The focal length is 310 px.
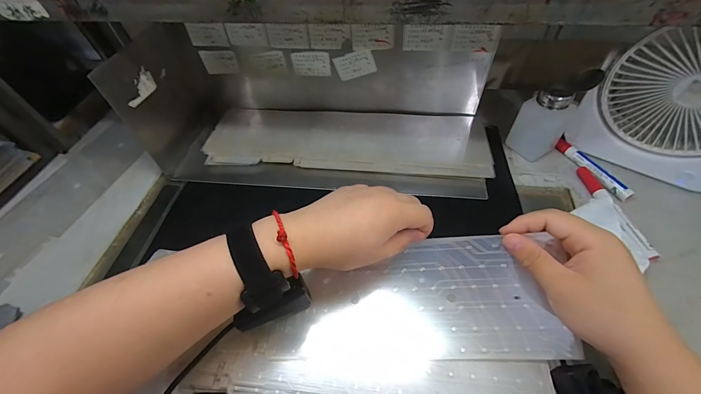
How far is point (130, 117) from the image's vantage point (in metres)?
0.410

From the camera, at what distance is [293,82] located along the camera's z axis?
0.517m

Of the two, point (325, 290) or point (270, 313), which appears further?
point (325, 290)

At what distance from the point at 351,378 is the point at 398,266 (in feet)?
0.369

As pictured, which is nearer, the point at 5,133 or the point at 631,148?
the point at 631,148

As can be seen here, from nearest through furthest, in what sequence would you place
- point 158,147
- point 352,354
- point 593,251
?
1. point 593,251
2. point 352,354
3. point 158,147

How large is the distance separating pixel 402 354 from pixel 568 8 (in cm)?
33.1

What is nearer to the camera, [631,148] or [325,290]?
[325,290]

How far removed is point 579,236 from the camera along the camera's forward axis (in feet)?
0.794

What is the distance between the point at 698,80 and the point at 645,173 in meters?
0.134

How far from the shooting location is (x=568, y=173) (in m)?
0.443

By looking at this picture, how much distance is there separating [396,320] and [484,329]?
80 millimetres

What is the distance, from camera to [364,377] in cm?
27.6

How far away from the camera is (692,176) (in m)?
0.399

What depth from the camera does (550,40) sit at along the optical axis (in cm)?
54.9

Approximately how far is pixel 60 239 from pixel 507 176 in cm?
62.4

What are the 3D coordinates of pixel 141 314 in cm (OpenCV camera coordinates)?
(-14.0, 7.9, 20.7)

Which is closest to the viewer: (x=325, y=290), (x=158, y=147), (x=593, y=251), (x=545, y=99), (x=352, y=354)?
(x=593, y=251)

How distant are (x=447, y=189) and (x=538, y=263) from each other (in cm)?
19.1

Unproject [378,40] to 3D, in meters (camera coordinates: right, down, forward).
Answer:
(0.040, -0.225, 0.442)

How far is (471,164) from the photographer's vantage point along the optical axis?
44.6 cm

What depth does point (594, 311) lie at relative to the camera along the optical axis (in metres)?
0.227

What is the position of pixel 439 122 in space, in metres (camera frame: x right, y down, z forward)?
(0.148, -0.124, 0.515)
